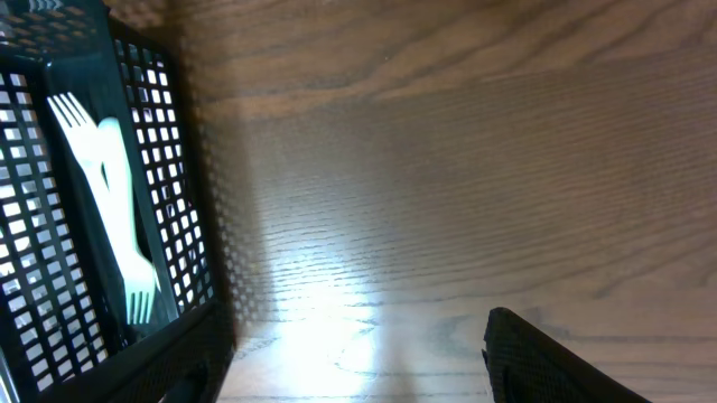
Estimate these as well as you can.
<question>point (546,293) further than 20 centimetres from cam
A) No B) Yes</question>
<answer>B)</answer>
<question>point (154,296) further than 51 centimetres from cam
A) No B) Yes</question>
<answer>A)</answer>
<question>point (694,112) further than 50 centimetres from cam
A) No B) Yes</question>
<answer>A)</answer>
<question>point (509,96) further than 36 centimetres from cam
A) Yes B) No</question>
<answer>B)</answer>
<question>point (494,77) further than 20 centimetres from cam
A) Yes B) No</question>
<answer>A)</answer>
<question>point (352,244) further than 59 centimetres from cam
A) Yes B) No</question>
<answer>B)</answer>
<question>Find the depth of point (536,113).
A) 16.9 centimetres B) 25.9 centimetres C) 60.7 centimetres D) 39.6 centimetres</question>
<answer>B)</answer>
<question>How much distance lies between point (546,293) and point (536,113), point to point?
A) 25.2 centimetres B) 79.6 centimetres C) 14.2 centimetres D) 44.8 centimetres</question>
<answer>C)</answer>
